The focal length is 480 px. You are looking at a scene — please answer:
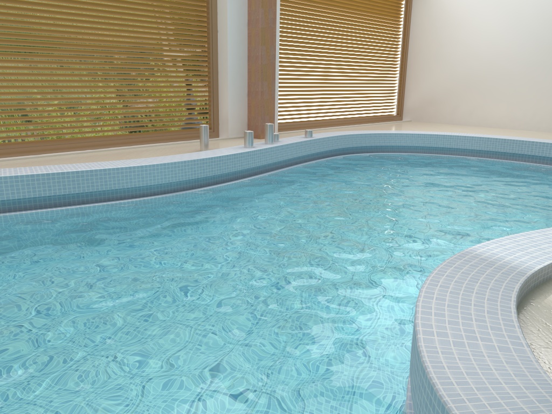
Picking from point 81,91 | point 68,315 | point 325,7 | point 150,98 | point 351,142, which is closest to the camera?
point 68,315

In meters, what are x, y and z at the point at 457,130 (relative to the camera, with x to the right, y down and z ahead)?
(3.44, -1.45, 9.05)

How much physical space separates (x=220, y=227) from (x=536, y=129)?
7673 millimetres

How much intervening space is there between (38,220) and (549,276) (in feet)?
11.9

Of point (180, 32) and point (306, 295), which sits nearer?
point (306, 295)

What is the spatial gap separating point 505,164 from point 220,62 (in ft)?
14.4

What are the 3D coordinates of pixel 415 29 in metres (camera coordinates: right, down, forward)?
(3.03, -3.84, 10.37)

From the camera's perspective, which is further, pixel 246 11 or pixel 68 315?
pixel 246 11

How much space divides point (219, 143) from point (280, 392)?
17.1ft

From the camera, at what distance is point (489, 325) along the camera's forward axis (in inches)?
65.0

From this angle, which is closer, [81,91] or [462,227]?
[462,227]

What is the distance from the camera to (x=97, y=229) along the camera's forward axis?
12.1ft

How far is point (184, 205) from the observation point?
4436mm

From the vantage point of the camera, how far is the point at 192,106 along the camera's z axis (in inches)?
281

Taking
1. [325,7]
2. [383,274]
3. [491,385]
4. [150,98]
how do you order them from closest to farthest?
1. [491,385]
2. [383,274]
3. [150,98]
4. [325,7]

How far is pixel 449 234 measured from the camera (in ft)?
12.2

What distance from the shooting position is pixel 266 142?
19.9 feet

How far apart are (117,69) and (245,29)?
196 centimetres

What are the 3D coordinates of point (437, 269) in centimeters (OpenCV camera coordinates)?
(72, 28, 214)

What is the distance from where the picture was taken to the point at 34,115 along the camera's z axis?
13.4 metres

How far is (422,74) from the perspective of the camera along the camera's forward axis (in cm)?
1044

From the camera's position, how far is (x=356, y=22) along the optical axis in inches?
377

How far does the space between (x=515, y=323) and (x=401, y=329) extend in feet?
2.25
